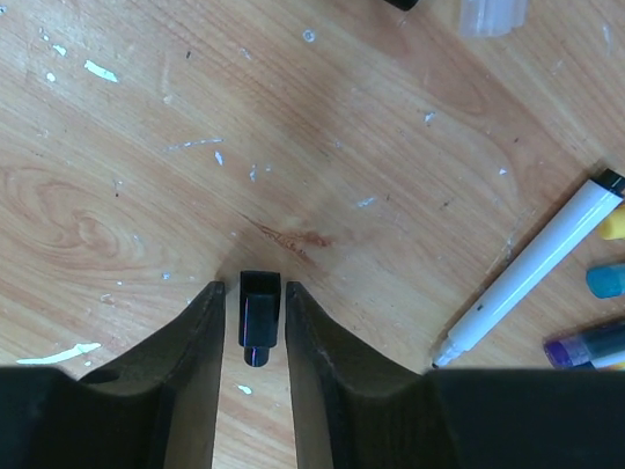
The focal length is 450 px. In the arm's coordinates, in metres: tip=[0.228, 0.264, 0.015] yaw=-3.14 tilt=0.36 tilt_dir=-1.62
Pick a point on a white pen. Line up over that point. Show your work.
White pen: pixel (597, 199)
Where the gripper would land: (238, 291)
Error right in the image ≈ 0.103 m
Error up in the image ≈ 0.036 m
Image right, in the arm's axes = (cos(yaw), sin(yaw)) = (cos(-3.14), sin(-3.14)) = (-1.000, -0.002)
Image up, in the arm's axes = (-sin(yaw), cos(yaw)) = (0.002, -1.000)
Move = error right × image right + error up × image up = 0.103 × (-1.000, -0.002) + 0.036 × (0.002, -1.000) = (-0.103, -0.036) m
Target = tip + move = (0.228, 0.264) + (-0.103, -0.036) = (0.125, 0.228) m
Length of the move = √((-0.103)² + (-0.036)²) = 0.109 m
Lined up before moving (within 0.02 m)? 0.109 ≥ 0.02, so no
